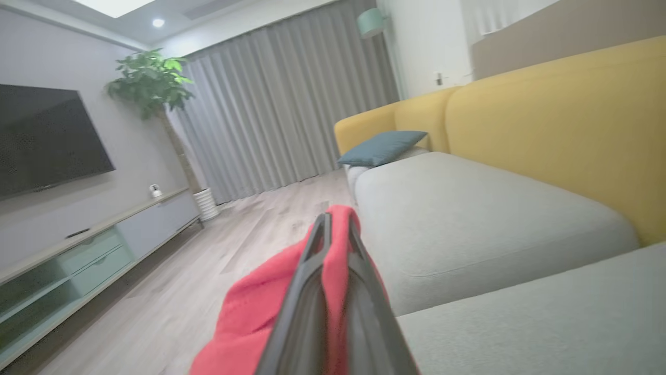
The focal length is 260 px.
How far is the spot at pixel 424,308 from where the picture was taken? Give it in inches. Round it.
Close to 22 inches.
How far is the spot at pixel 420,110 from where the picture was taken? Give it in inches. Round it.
Close to 72 inches.
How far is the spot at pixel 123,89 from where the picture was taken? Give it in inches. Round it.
Close to 99 inches.
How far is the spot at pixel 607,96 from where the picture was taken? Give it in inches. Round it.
Close to 22 inches.
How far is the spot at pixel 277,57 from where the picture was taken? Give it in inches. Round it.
Close to 131 inches.
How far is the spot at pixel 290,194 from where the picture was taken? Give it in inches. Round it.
Close to 125 inches.
